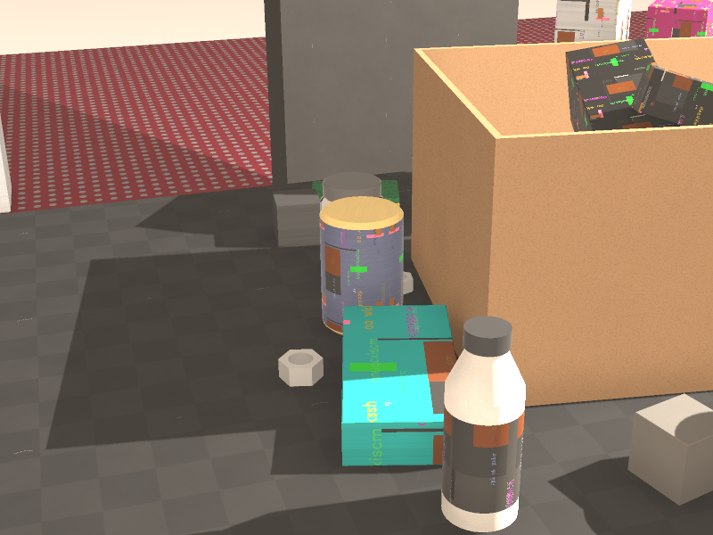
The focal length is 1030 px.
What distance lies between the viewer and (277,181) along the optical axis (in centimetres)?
242.1

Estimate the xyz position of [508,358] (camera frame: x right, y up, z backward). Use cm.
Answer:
(9.4, -5.7, -63.6)

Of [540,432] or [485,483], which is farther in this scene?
[540,432]

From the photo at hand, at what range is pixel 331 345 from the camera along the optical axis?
35.56 inches

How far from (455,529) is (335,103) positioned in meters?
1.690

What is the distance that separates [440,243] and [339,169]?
143.2 centimetres

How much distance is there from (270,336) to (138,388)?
0.134 meters

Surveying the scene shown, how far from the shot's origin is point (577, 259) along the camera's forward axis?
30.00 inches

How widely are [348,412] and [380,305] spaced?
0.185m

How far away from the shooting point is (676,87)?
0.806 metres

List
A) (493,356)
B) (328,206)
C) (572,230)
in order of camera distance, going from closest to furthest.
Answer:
(493,356)
(572,230)
(328,206)

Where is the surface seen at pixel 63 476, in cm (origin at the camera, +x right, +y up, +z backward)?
(-20.8, -14.8, -72.9)

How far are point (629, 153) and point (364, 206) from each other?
25.7 cm

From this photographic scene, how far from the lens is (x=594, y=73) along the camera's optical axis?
90.4 centimetres

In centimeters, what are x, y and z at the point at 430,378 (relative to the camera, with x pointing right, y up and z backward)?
(5.6, -8.4, -77.5)

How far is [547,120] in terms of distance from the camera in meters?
1.028

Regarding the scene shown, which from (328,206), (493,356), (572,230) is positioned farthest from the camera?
(328,206)

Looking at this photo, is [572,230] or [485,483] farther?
[572,230]

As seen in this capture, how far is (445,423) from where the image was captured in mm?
659

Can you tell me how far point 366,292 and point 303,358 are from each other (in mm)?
84

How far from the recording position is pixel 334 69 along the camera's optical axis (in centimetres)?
224.1

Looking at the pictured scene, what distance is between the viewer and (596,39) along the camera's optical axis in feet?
3.410

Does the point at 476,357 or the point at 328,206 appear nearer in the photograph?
the point at 476,357
